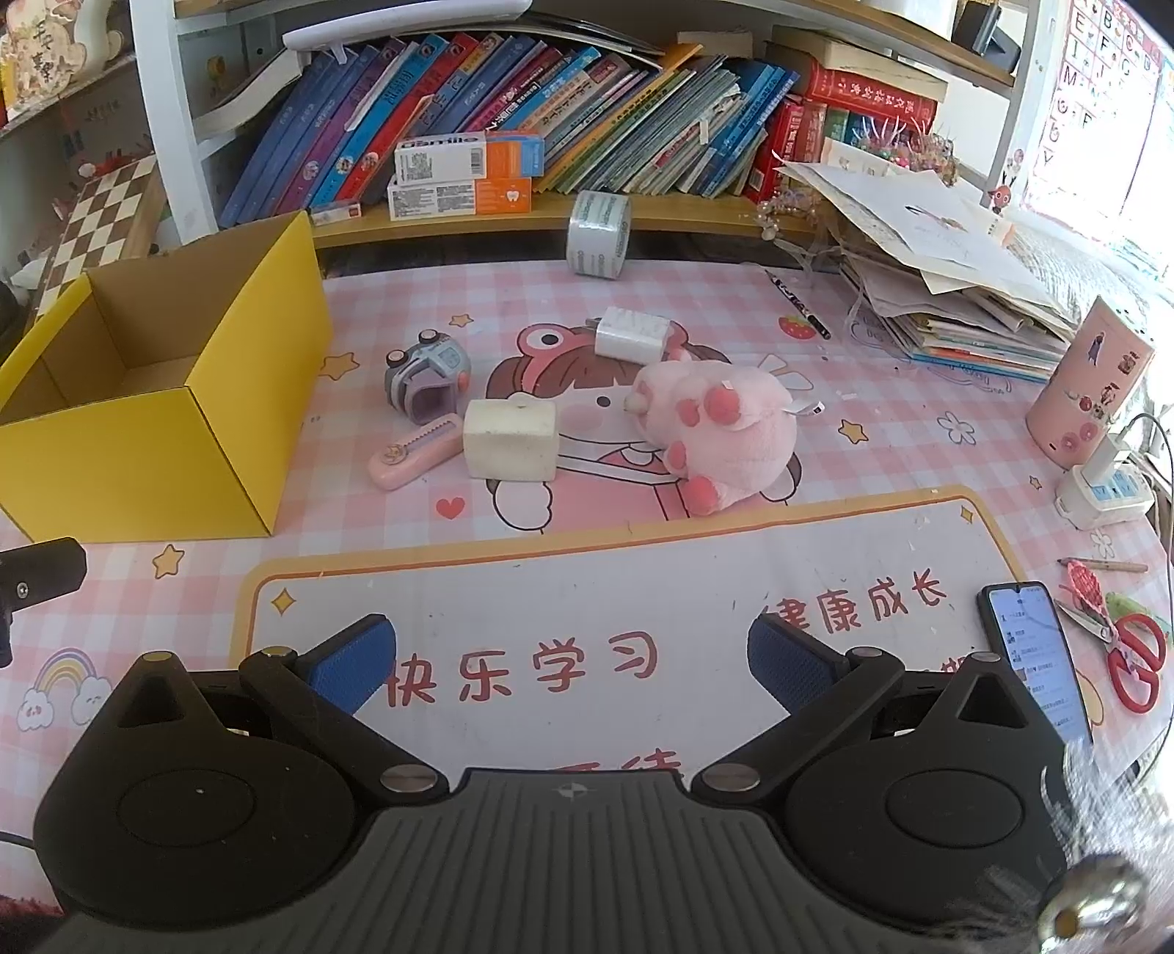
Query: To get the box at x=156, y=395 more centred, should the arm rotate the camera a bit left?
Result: yes
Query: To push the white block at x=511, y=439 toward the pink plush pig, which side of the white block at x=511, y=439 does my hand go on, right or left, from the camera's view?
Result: left
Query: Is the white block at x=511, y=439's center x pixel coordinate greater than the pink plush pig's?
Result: no
